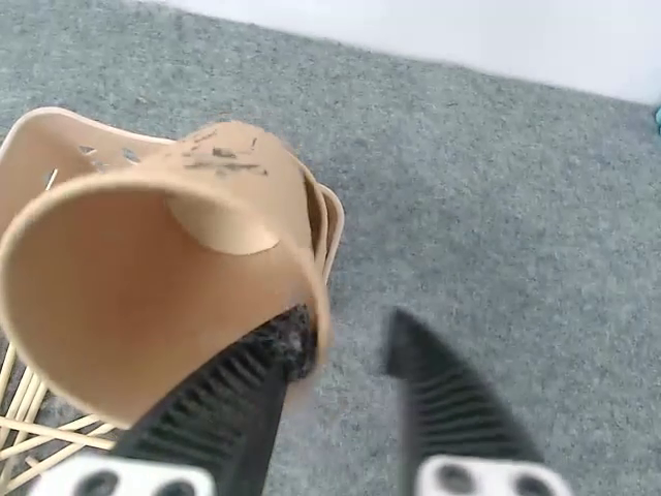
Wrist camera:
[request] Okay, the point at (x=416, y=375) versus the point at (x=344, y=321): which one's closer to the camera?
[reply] The point at (x=416, y=375)
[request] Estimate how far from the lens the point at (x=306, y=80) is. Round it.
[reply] Approximately 0.42 m
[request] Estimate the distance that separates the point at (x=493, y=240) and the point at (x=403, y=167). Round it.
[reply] Approximately 0.10 m
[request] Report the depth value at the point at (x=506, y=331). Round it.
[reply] Approximately 0.36 m
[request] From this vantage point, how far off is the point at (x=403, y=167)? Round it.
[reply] Approximately 0.40 m
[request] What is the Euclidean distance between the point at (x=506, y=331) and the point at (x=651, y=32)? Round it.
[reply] Approximately 0.28 m
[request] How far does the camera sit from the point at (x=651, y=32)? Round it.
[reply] Approximately 0.39 m
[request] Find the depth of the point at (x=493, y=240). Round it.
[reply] Approximately 0.38 m
